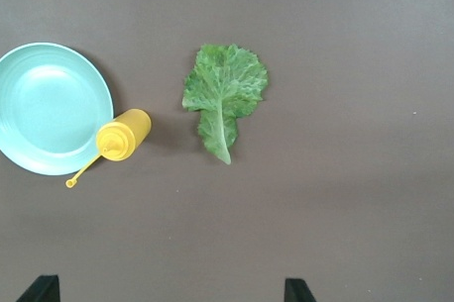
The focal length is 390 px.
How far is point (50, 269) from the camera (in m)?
0.661
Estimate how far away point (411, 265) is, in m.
0.631
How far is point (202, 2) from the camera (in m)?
0.551
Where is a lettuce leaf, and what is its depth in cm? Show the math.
Location: (228, 80)
Opposite edges: (200, 134), (243, 49)
Apparent size = √((243 - 200)² + (134 - 49)²) = 95 px
Physical size ≈ 14.0 cm
Depth = focal length · physical size / apparent size = 390 · 14.0 / 95 = 57.5 cm
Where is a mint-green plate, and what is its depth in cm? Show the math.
Location: (47, 101)
Opposite edges: (20, 165), (71, 49)
Apparent size = √((71 - 20)² + (165 - 49)²) = 127 px
Physical size ≈ 19.8 cm
Depth = focal length · physical size / apparent size = 390 · 19.8 / 127 = 60.8 cm
